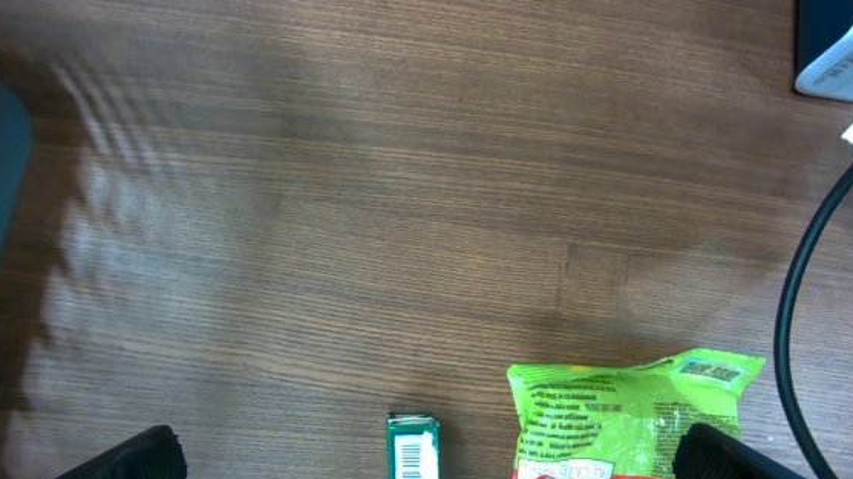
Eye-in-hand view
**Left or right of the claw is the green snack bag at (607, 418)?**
Should be right.

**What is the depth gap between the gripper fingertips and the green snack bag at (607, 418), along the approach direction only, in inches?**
The green snack bag at (607, 418) is 4.5 inches ahead.

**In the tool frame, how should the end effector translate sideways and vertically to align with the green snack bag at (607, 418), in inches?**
Aligning the claw with the green snack bag at (607, 418) in gripper coordinates takes 3.3 inches to the right and 3.8 inches down.

